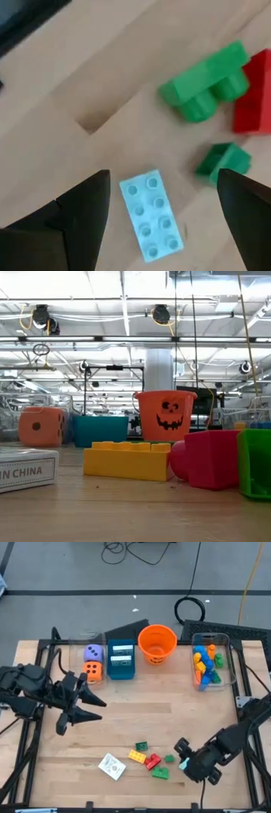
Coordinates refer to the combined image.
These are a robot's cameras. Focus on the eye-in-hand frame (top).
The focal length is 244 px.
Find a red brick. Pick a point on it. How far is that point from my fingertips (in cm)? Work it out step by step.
Where the fingertips would meet: at (163, 178), depth ≈ 10.9 cm
Red brick: at (265, 92), depth ≈ 17.7 cm
Ahead = object depth − fingertip depth = 17.7 − 10.9 = 6.8 cm
Right of the fingertips ≈ 8.1 cm
Down from the fingertips ≈ -5.1 cm
Straight-line distance = √(ahead² + right² + down²) = √(6.8² + 8.1² + (-5.1)²) = 11.7 cm
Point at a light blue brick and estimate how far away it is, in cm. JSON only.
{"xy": [153, 215], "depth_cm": 18.3}
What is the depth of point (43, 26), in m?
0.192
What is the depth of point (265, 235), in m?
0.070
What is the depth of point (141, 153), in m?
0.194
